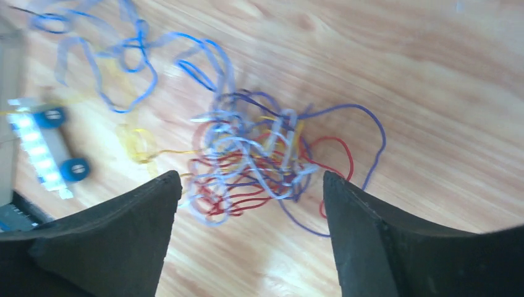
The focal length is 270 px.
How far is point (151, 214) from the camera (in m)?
0.11
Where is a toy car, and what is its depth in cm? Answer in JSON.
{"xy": [37, 119], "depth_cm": 27.7}
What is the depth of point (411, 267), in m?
0.06
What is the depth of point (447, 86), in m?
0.15
